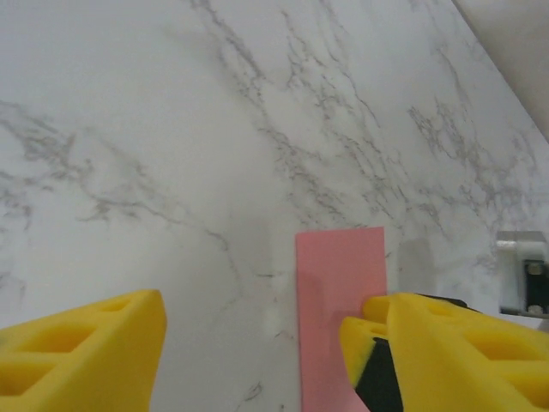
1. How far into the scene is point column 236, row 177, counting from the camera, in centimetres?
Approx. 20.5 centimetres
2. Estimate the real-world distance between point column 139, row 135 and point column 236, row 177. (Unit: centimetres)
Approx. 6.0 centimetres
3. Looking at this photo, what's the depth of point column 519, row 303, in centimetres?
Approx. 16.7 centimetres
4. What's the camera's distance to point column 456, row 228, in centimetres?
Approx. 36.0 centimetres
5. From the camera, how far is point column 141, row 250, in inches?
Approx. 6.7 inches
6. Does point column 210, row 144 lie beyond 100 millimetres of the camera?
Yep
